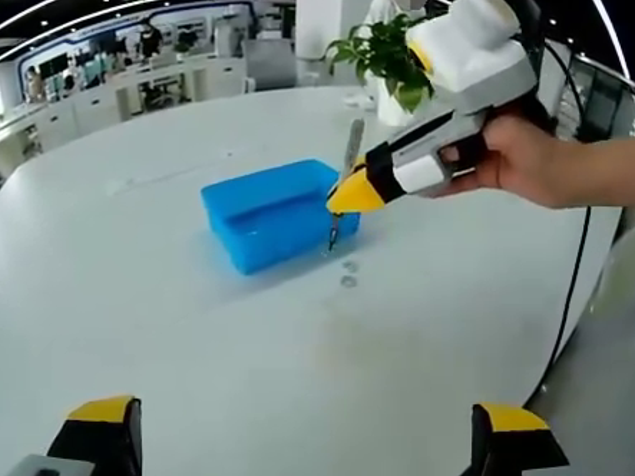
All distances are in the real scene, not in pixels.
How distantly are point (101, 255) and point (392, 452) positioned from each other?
1.316ft

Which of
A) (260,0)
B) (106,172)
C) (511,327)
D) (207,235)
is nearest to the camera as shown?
(511,327)

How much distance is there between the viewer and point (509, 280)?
32.8cm

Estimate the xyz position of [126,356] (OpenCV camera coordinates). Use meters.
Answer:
(-0.179, 0.108, 0.228)

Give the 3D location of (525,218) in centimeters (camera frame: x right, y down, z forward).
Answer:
(36.9, -4.0, 44.8)

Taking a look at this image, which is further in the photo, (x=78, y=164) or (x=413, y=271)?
(x=78, y=164)

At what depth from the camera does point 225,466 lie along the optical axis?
16.6 centimetres

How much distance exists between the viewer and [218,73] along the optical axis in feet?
6.82

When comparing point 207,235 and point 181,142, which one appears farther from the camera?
point 181,142

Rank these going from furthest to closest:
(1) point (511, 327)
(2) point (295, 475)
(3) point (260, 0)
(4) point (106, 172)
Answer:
(3) point (260, 0), (4) point (106, 172), (1) point (511, 327), (2) point (295, 475)

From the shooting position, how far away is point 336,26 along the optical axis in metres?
2.21

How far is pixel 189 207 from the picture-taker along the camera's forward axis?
0.42 m

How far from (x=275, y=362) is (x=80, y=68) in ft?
15.78

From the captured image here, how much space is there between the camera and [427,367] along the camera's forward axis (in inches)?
9.41

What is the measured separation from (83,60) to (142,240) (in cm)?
470.1

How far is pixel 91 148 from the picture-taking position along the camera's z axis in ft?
2.16

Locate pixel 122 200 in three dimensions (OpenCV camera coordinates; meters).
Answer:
(-0.330, -0.070, 0.438)

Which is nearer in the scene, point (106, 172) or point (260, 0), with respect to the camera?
point (106, 172)

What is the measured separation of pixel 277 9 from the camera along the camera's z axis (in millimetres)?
3956

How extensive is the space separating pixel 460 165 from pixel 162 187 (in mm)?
456

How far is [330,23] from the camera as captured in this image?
2.25 m

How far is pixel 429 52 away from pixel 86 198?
1.898ft

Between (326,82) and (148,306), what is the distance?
7.407 ft
